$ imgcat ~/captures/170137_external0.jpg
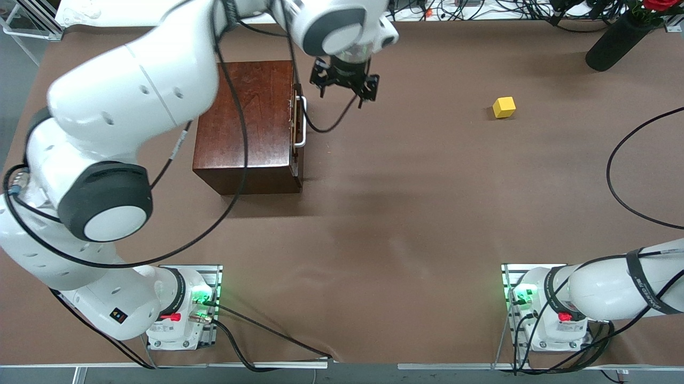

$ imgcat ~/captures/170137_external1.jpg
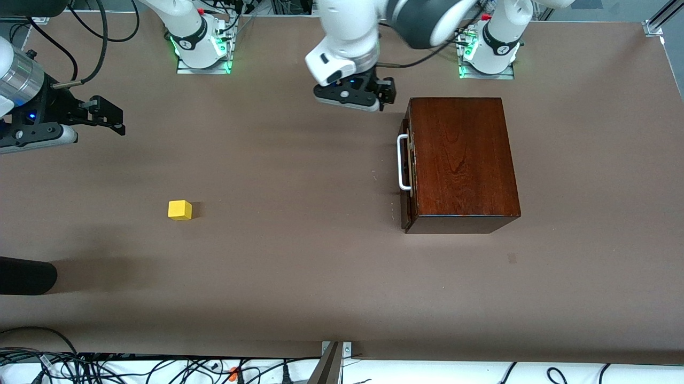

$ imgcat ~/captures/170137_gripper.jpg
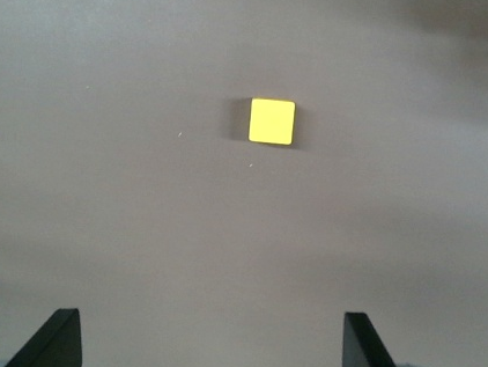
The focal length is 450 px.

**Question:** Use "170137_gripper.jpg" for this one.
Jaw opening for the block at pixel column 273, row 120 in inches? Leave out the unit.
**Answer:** 2.0

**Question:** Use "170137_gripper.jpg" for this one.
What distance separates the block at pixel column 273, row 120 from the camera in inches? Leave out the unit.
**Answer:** 20.5

